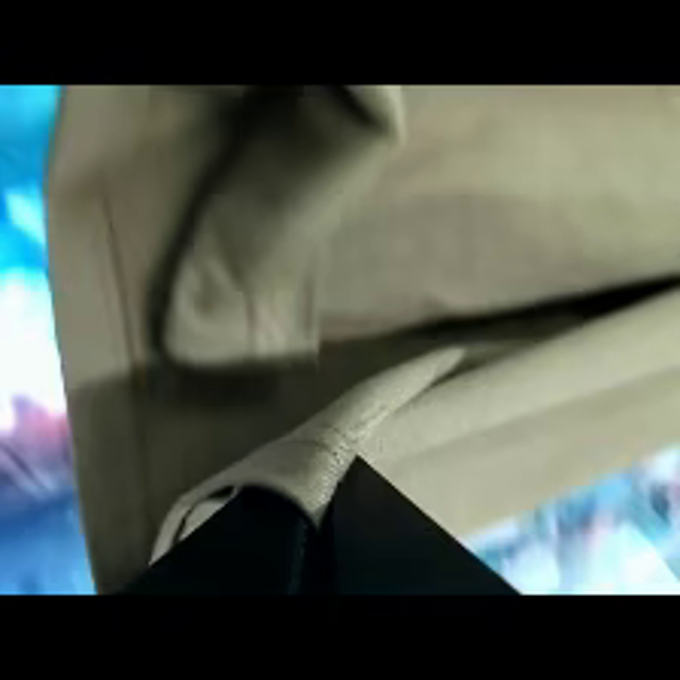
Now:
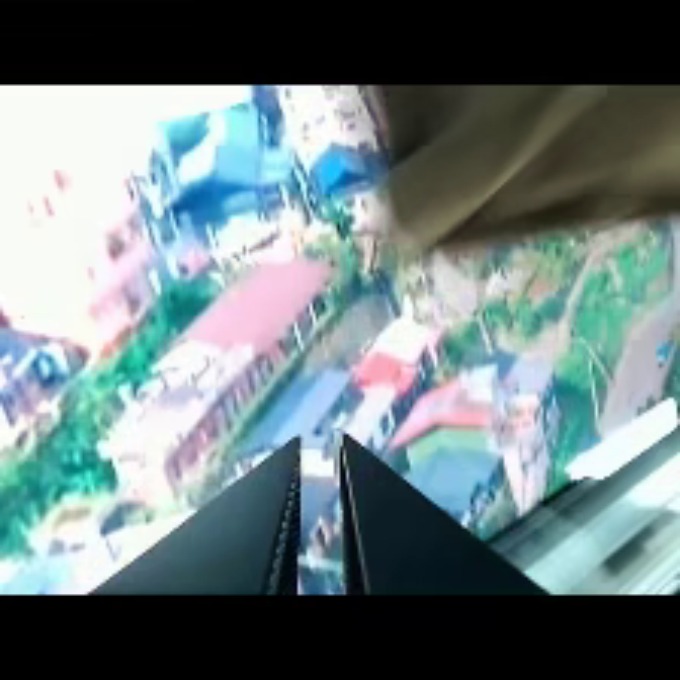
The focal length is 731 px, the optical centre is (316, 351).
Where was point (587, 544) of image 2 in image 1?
out of view
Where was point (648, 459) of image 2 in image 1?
out of view
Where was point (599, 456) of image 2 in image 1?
out of view
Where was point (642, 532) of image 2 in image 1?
out of view
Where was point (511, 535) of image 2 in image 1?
out of view
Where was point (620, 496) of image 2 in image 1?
out of view
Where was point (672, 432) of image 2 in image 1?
out of view
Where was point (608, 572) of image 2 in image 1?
out of view
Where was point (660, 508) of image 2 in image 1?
out of view
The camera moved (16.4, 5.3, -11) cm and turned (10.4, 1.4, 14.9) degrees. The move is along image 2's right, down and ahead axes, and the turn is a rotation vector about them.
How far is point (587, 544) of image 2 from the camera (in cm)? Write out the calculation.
Match in image 1: out of view, so can't triangulate
Depth ≈ 62.6 cm
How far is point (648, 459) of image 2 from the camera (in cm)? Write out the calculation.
Match in image 1: out of view, so can't triangulate
Depth ≈ 68.1 cm
